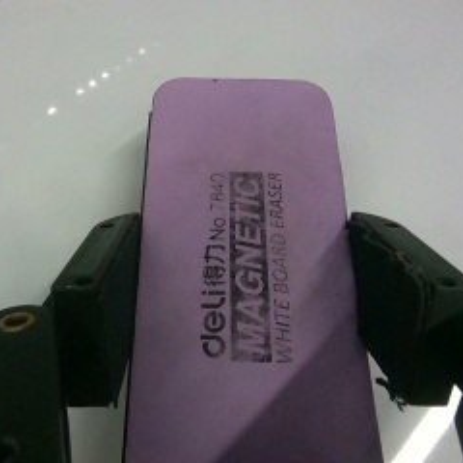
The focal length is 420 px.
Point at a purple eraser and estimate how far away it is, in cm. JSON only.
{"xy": [251, 386], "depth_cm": 7.7}
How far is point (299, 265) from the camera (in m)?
0.087
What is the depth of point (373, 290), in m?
0.080
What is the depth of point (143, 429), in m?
0.074
